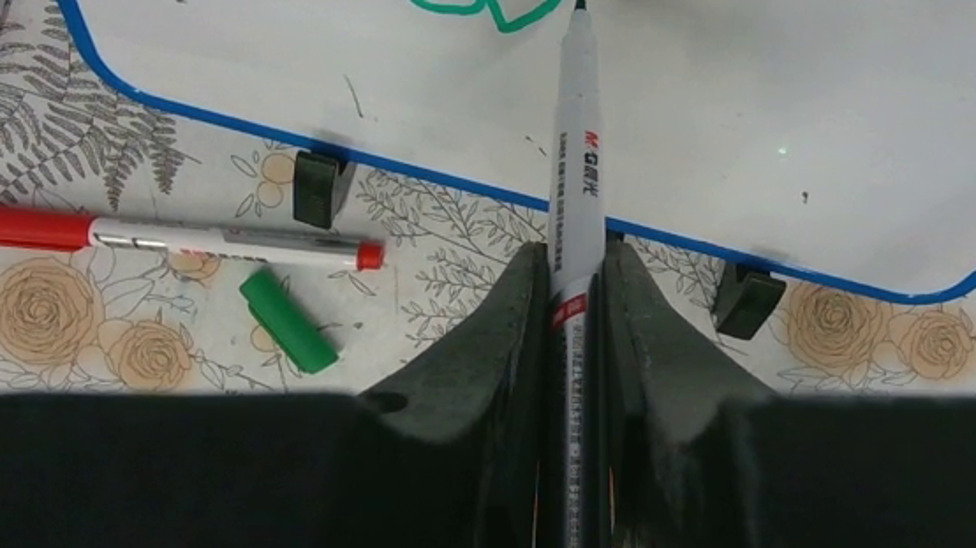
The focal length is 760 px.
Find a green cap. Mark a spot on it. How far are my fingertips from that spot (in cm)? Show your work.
Where the fingertips would meet: at (575, 261), depth ~ 14.9 cm
Green cap: at (279, 316), depth ~ 26.7 cm
Forward = object depth - fingertip depth = 26.7 - 14.9 = 11.8 cm
Right of the fingertips ~ -10.5 cm
Down from the fingertips ~ 3.4 cm
Total distance = sqrt(forward**2 + right**2 + down**2) = sqrt(11.8**2 + (-10.5)**2 + 3.4**2) = 16.2 cm
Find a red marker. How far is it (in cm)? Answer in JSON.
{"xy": [4, 224], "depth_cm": 25.9}
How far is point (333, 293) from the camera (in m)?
0.28
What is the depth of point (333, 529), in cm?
3.4
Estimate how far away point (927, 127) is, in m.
0.20
